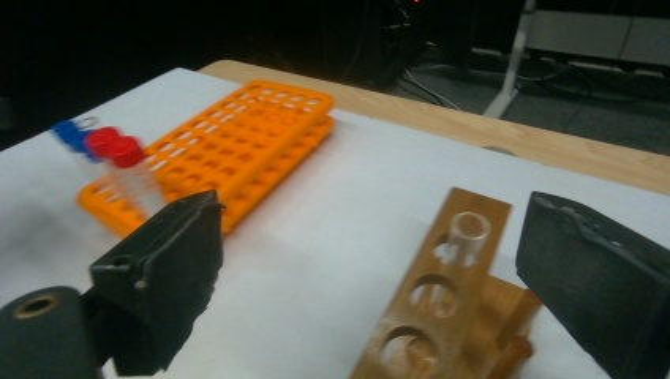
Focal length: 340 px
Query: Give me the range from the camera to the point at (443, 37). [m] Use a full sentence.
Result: In camera coordinates, the point at (443, 37) has a depth of 1.765 meters.
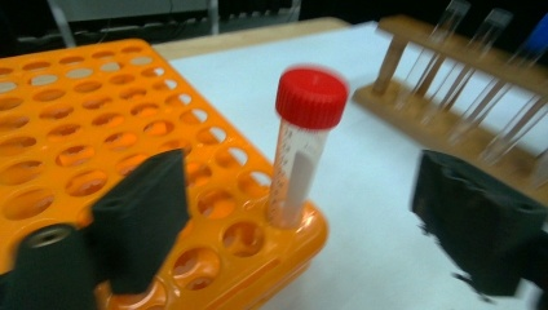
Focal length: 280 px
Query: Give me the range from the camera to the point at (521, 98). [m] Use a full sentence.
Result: In camera coordinates, the point at (521, 98) has a depth of 0.354 meters.
